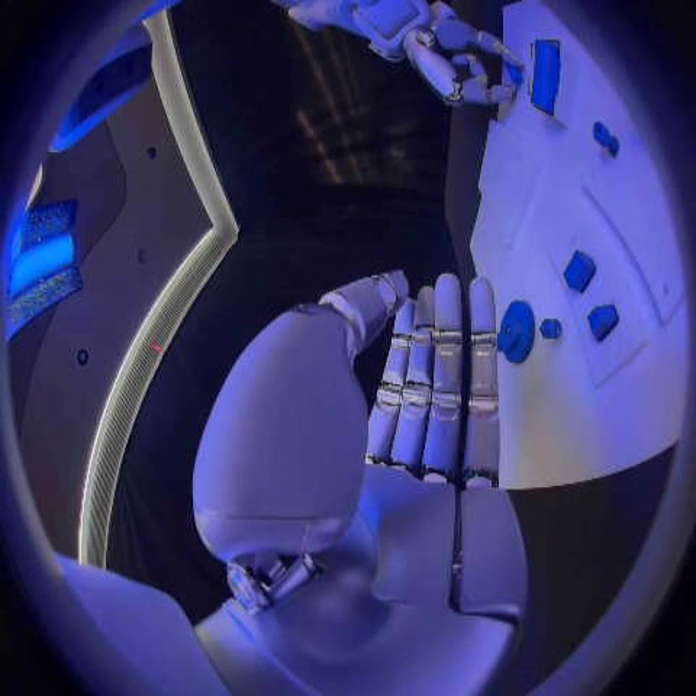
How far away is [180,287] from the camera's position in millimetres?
1033

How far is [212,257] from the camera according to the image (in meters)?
1.215

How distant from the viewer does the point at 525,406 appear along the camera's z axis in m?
0.179
